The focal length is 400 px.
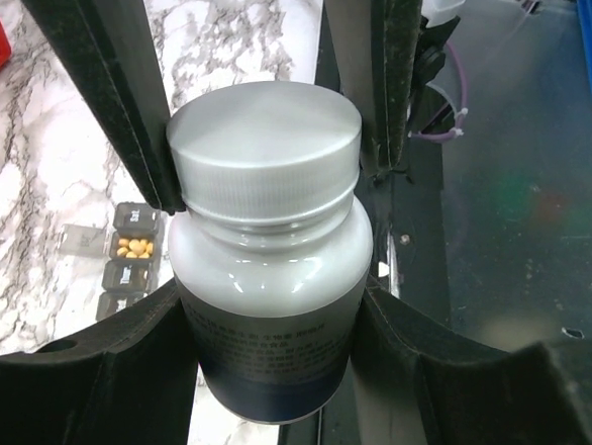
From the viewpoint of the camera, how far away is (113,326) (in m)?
0.09

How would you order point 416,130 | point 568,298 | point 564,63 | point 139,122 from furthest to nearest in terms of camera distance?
point 564,63, point 416,130, point 568,298, point 139,122

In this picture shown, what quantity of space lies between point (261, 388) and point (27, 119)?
442 millimetres

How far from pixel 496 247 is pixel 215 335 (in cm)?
42.0

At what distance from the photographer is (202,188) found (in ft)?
0.23

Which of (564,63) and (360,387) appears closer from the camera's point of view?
(360,387)

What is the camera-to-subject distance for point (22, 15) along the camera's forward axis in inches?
18.56

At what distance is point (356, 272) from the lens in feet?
0.29

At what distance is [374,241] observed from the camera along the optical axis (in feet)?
1.37

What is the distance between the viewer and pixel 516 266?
43.0 centimetres

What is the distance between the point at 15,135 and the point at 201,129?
43.4 centimetres

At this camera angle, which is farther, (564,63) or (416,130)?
(564,63)

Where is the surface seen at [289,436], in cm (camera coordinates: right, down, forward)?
(-0.6, 18.0, 33.0)

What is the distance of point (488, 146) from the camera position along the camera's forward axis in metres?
0.50

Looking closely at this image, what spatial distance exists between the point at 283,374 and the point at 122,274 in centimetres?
28.4

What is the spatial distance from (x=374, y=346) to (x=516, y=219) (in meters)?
0.43

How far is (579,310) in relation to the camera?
42.0 centimetres

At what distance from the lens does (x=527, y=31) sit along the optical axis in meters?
0.61

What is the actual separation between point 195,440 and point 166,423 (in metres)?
0.26

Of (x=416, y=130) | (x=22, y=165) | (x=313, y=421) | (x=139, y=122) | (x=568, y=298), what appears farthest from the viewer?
(x=416, y=130)

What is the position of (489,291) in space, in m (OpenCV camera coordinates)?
(0.202, 0.072, 0.413)

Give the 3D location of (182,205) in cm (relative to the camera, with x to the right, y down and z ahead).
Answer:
(-2.3, -0.3, 8.0)
